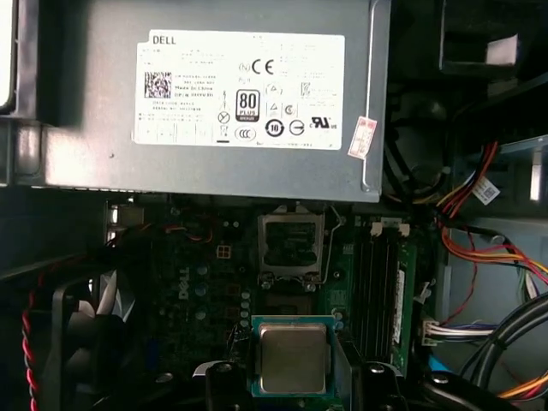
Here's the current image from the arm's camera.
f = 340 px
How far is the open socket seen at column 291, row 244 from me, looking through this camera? It's 27.1 cm away.
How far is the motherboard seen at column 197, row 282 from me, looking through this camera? It's 27.1 cm away.
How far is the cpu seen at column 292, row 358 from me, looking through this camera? It's 14.9 cm away.
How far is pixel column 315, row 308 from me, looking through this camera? It's 27.1 cm away.
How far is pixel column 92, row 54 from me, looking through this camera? It's 12.6 cm away.
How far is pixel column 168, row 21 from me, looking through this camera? It's 12.5 cm away.
